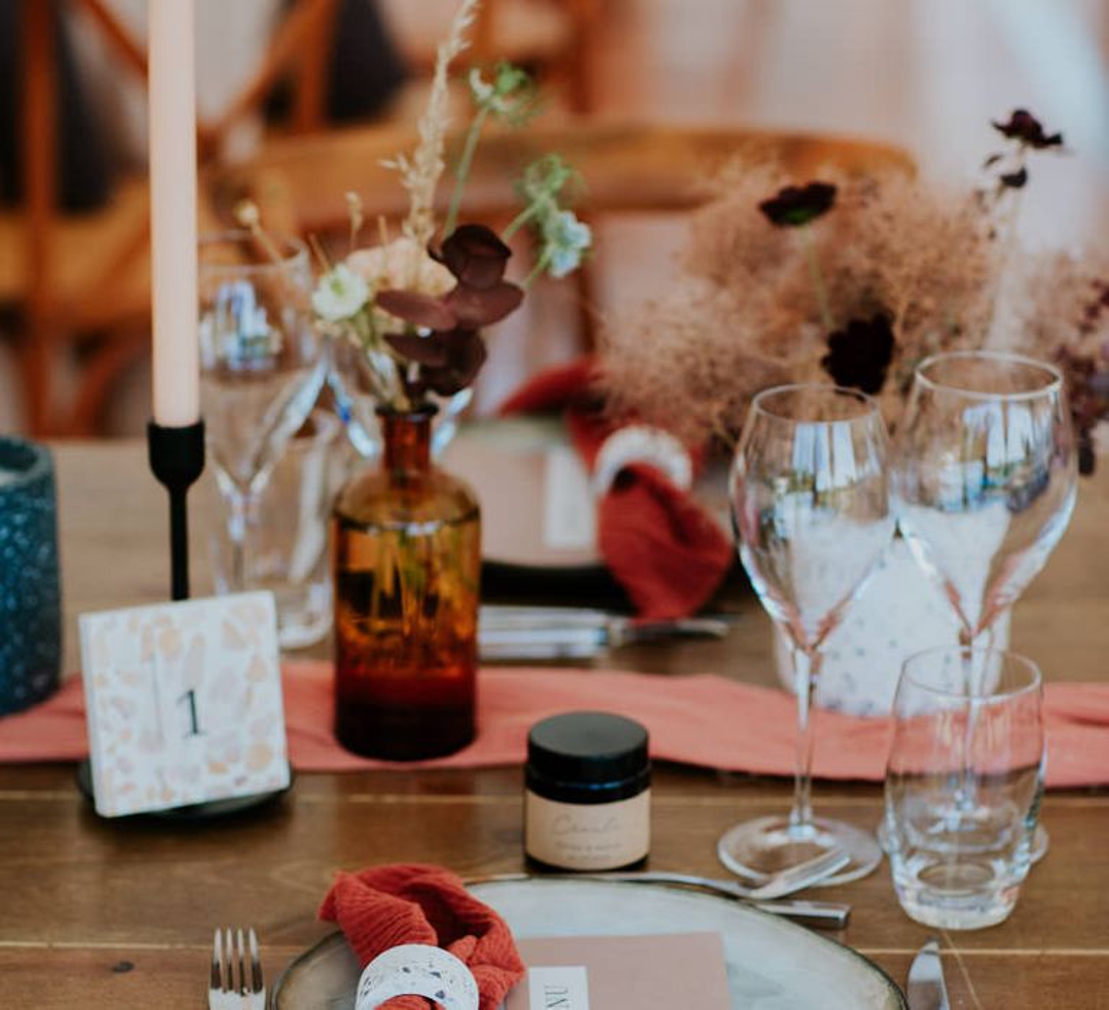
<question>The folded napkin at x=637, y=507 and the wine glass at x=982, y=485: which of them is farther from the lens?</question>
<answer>The folded napkin</answer>
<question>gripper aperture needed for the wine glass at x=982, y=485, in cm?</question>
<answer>7.8 cm</answer>
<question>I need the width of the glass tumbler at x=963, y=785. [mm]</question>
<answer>64 mm</answer>
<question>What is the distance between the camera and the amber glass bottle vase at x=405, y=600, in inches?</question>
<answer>54.2 in</answer>
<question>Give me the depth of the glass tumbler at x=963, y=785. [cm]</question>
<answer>124.6 cm</answer>
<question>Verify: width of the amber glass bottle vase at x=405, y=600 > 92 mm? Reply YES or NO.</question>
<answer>NO</answer>
